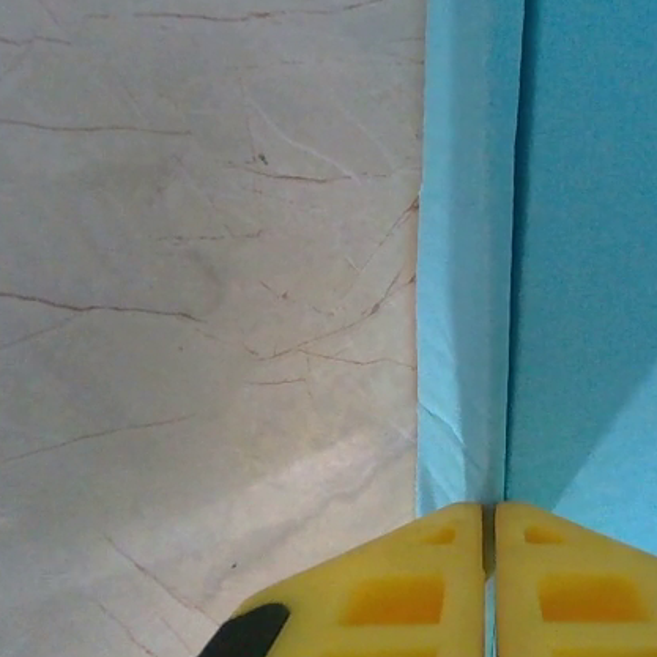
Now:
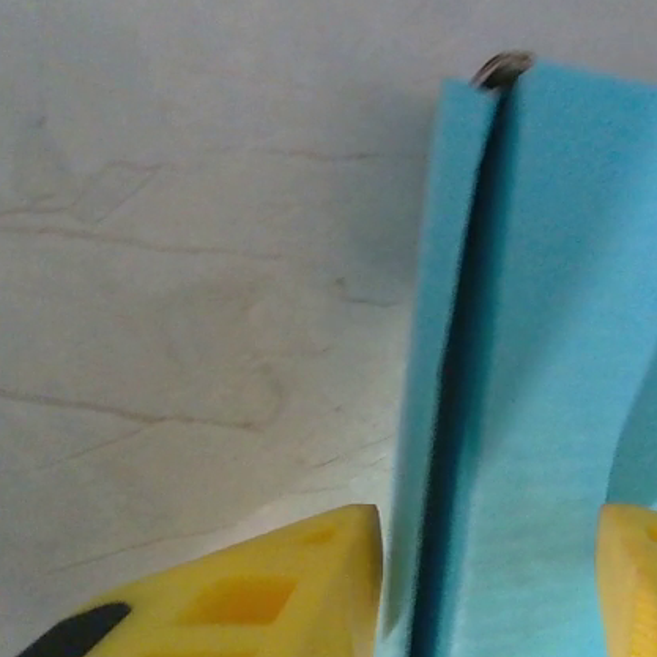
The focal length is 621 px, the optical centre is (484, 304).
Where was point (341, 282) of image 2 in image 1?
[263, 158]
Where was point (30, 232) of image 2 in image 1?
out of view
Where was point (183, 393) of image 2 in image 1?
[108, 281]
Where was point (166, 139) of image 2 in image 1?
[33, 8]
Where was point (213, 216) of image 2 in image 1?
[104, 91]
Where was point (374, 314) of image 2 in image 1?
[308, 192]
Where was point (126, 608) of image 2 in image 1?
on the gripper
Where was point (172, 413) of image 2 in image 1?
[101, 302]
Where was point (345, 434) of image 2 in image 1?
[298, 323]
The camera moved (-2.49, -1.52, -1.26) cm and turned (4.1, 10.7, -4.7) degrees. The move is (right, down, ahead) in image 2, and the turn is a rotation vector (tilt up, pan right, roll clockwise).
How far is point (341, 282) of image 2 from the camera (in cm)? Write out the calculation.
Same point in image 1: (263, 158)
Lens distortion: small
Corrected for the turn = (263, 158) rotated by (-4.1, -10.7, 4.7) degrees = (139, 170)
Parallax in x = 139 − 341 = -202 px
Pixels from centre = 139 − 484 = -345 px
Depth = (focal length × move right − pixels from centre × move ahead) / parallax = (621 × (-2.49) − (-345) × (-1.26)) / (-202) = (-1546.29 − 434.7) / (-202) = -1980.99 / (-202) = 9.8 cm
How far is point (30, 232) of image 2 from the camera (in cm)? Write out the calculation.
Same point in image 1: out of view, so can't triangulate
Depth ≈ 7.4 cm
